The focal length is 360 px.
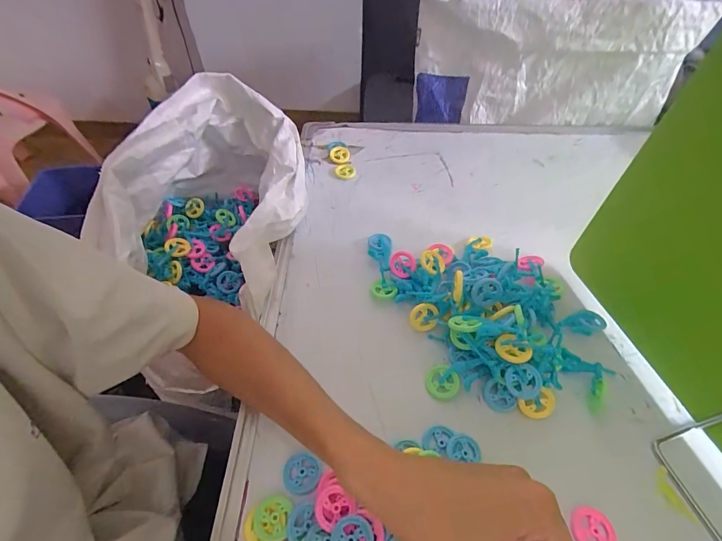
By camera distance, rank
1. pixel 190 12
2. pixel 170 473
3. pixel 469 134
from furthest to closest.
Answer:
pixel 190 12 → pixel 469 134 → pixel 170 473

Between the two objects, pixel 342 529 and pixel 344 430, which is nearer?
pixel 344 430

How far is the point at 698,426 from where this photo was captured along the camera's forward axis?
0.31 meters

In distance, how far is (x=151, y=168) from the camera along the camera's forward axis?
439 millimetres

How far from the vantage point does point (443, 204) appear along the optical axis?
50.4 cm

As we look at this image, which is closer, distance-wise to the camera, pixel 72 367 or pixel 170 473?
pixel 72 367

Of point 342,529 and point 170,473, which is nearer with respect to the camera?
point 342,529

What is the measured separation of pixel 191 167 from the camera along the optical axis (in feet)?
1.75

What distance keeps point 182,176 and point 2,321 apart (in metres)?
0.39

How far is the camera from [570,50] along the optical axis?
1.867 ft

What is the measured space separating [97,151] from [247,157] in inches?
44.92

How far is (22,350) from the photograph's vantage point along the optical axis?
0.708 feet

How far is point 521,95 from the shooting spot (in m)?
0.63

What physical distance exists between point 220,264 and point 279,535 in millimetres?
335

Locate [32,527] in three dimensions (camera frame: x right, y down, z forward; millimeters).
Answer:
(-206, 161, 227)

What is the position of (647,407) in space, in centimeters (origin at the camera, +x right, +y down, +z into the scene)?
(25.9, 12.4, 32.7)

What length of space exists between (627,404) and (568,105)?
0.49 meters

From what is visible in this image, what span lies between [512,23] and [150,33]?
109.1cm

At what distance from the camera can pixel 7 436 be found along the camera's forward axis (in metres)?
0.21

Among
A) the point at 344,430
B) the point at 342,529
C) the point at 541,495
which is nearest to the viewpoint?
the point at 541,495

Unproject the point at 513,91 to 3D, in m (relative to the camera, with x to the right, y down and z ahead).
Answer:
(0.263, -0.310, 0.624)

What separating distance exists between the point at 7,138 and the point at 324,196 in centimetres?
135.2

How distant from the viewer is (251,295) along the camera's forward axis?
376 millimetres
